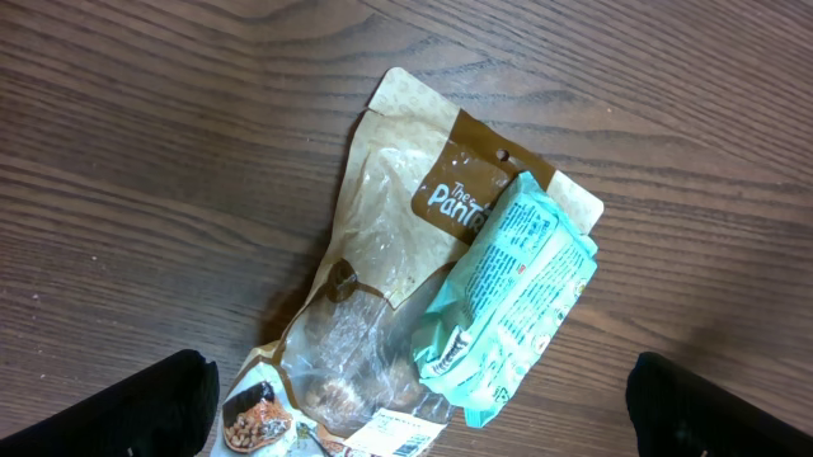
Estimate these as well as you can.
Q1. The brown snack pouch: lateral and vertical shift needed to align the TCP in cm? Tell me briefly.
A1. It needs 1.4 centimeters right and 0.8 centimeters up.

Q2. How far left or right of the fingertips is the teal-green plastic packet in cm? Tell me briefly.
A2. Something like 5.0 centimeters right.

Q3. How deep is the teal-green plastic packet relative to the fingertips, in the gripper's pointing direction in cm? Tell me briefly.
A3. It's 10.5 centimeters.

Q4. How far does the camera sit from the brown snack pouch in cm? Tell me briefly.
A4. I'd say 21.4 centimeters.

